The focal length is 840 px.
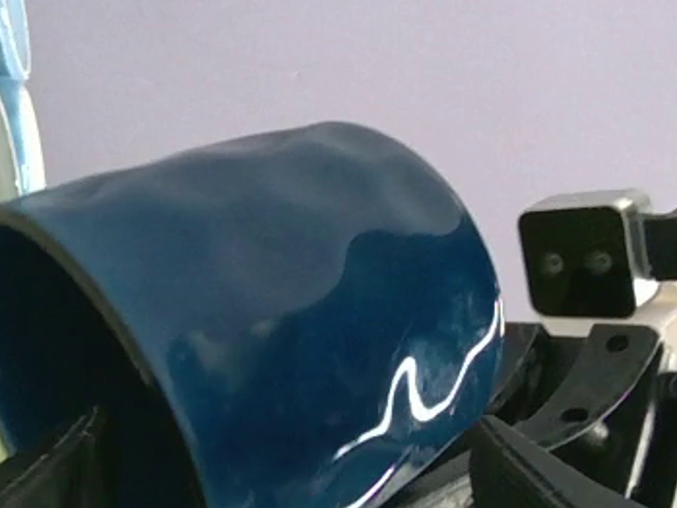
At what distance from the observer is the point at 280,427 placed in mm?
127

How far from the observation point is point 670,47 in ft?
2.621

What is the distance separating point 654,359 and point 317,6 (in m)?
0.541

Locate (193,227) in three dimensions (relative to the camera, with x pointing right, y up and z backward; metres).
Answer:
(-0.023, 0.004, -0.134)

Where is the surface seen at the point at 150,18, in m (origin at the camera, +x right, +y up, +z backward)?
(-0.154, 0.191, -0.689)

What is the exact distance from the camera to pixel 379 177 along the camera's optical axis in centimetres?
16.0

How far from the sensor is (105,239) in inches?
4.92

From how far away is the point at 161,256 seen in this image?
0.127 m

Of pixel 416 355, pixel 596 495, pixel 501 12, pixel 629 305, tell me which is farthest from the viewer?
pixel 501 12

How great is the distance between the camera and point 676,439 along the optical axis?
255 mm

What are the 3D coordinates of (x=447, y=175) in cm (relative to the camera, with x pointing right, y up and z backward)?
(9.5, 6.8, -75.3)

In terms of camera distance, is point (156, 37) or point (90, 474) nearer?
point (90, 474)

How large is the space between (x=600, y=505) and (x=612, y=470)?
153mm

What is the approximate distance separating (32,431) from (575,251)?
0.668ft

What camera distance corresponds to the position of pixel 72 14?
0.673 metres

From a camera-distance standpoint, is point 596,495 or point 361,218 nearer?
point 596,495

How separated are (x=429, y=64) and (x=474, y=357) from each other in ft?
2.025

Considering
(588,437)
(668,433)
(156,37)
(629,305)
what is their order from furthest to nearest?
(156,37)
(629,305)
(668,433)
(588,437)

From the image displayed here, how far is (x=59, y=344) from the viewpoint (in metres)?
0.165

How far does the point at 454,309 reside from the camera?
157mm

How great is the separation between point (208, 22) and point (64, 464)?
63.0cm

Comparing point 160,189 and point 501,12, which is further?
point 501,12

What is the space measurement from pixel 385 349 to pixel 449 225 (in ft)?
0.102
